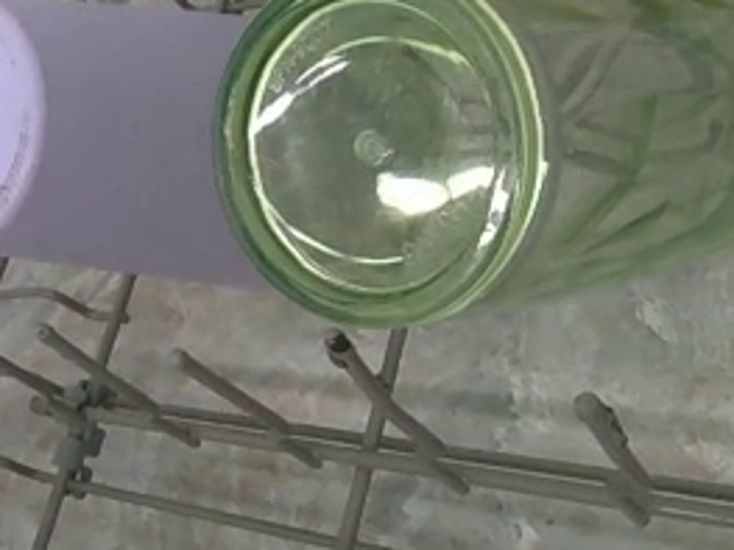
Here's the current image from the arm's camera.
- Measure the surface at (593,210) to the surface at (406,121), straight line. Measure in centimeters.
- About 3.5 centimetres.
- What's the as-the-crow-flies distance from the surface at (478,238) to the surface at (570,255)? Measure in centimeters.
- Around 2.3 centimetres.
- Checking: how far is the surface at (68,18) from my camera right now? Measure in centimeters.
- It's 24.9 centimetres away.
